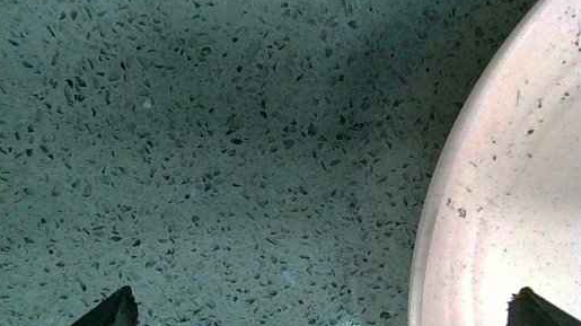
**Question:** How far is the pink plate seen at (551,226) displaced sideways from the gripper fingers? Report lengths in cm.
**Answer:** right 7.6

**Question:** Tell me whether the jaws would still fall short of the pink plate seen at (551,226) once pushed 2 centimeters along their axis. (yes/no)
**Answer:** Yes

